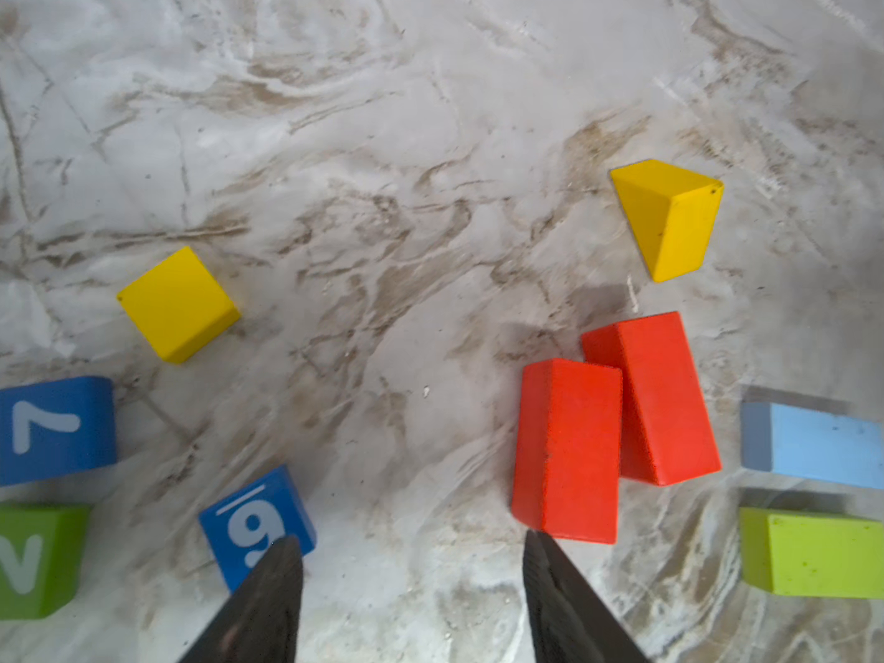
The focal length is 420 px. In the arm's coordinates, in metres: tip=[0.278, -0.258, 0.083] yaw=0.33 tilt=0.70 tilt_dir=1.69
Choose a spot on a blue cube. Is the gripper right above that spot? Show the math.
Blue cube: at (56, 419)
Going straight down, the gripper lands at: (379, 504)
Gap right in the picture ~ -0.111 m
Gap up in the picture ~ 0.031 m
Picture right, in the arm's axes = (cos(yaw), sin(yaw)) = (cos(0.33), sin(0.33)) = (0.946, 0.324)
Picture up, in the arm's axes = (-sin(yaw), cos(yaw)) = (-0.324, 0.946)
Move = gap right * picture right + gap up * picture up = -0.111 * (0.946, 0.324) + 0.031 * (-0.324, 0.946) = (-0.115, -0.007) m
New position = tip + move = (0.278, -0.258) + (-0.115, -0.007) = (0.163, -0.265) m
Distance to move = sqrt((-0.115)**2 + (-0.007)**2) = 0.115 m
Lined up (within 0.02 m)? 0.115 >= 0.02, so no
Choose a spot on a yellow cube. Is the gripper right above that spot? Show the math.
Yellow cube: at (180, 310)
Going straight down, the gripper lands at: (379, 504)
Gap right in the picture ~ -0.075 m
Gap up in the picture ~ 0.067 m
Picture right, in the arm's axes = (cos(yaw), sin(yaw)) = (cos(0.33), sin(0.33)) = (0.946, 0.324)
Picture up, in the arm's axes = (-sin(yaw), cos(yaw)) = (-0.324, 0.946)
Move = gap right * picture right + gap up * picture up = -0.075 * (0.946, 0.324) + 0.067 * (-0.324, 0.946) = (-0.093, 0.039) m
New position = tip + move = (0.278, -0.258) + (-0.093, 0.039) = (0.185, -0.219) m
Distance to move = sqrt((-0.093)**2 + 0.039**2) = 0.101 m
Lined up (within 0.02 m)? 0.101 >= 0.02, so no
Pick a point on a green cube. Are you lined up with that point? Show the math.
Green cube: at (14, 574)
Going straight down, the gripper lands at: (379, 504)
Gap right in the picture ~ -0.117 m
Gap up in the picture ~ -0.014 m
Picture right, in the arm's axes = (cos(yaw), sin(yaw)) = (cos(0.33), sin(0.33)) = (0.946, 0.324)
Picture up, in the arm's axes = (-sin(yaw), cos(yaw)) = (-0.324, 0.946)
Move = gap right * picture right + gap up * picture up = -0.117 * (0.946, 0.324) + (-0.014) * (-0.324, 0.946) = (-0.106, -0.051) m
New position = tip + move = (0.278, -0.258) + (-0.106, -0.051) = (0.172, -0.309) m
Distance to move = sqrt((-0.106)**2 + (-0.051)**2) = 0.118 m
Lined up (within 0.02 m)? 0.118 >= 0.02, so no
